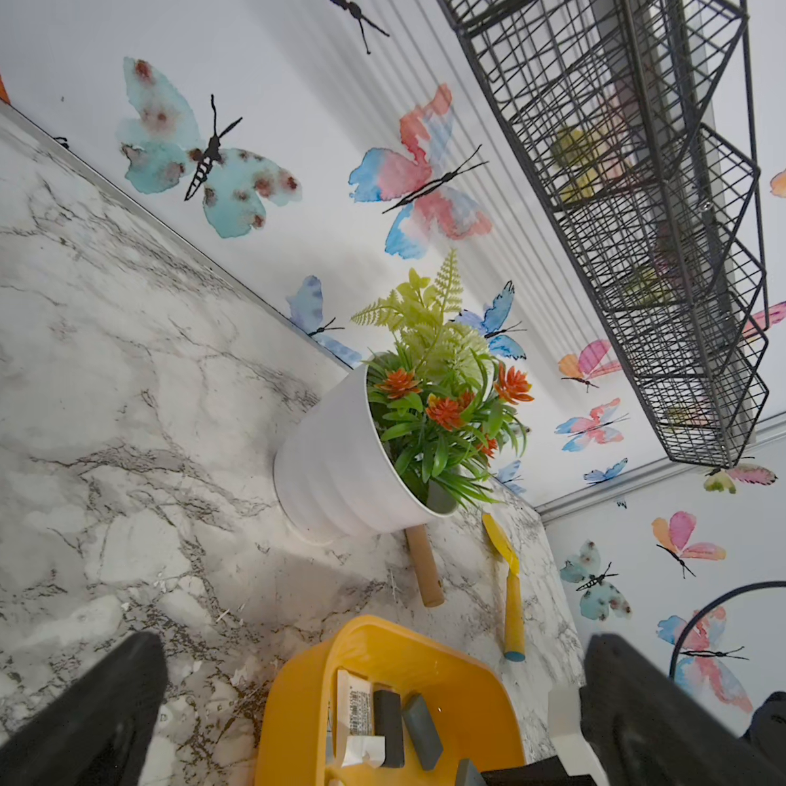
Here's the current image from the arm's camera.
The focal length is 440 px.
remaining TCP advance to the potted plant at pixel (334, 469)? A rough figure will do. Write numbers in words.
=> nineteen centimetres
How far in front of the end effector tip, along its axis, is the box at pixel (301, 695)? A rough figure will do. Write numbers in words.
=> eight centimetres
Is the target, the potted plant at pixel (334, 469), left or right of where the fingers are?
=> left
To center the box at pixel (301, 695) on the gripper's axis, what sideways and vertical motion is required? A rough figure will do. Write numbers in words.
=> left by four centimetres, down by fifteen centimetres
